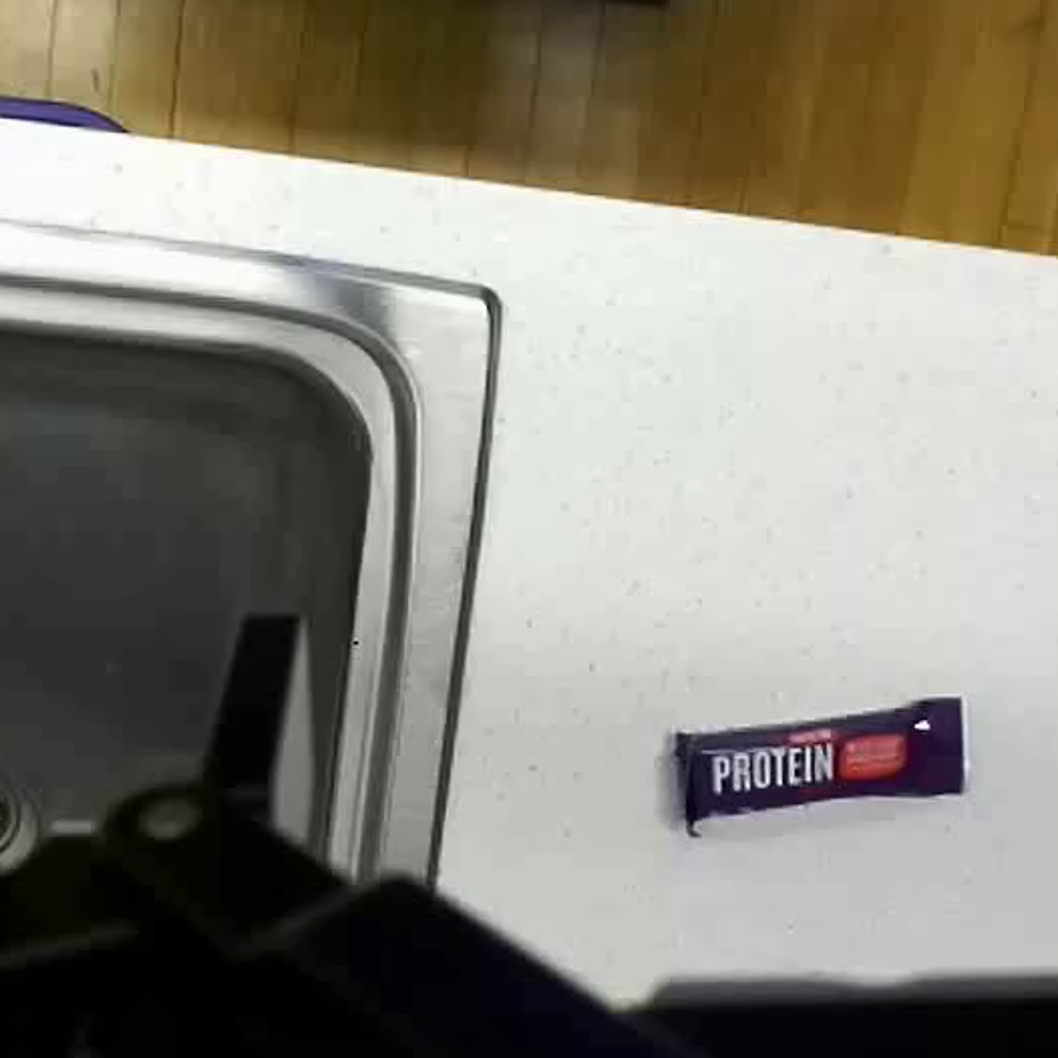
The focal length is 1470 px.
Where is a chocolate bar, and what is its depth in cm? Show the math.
Location: (825, 765)
Opposite edges: (675, 784), (962, 745)
Apparent size = √((962 − 675)² + (784 − 745)²) = 290 px
True size ≈ 14.0 cm
Distance from the camera = focal length × true size / apparent size = 1470 × 14.0 / 290 = 71.0 cm
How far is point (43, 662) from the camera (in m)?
0.756
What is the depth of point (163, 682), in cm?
76.6
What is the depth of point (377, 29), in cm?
142.7
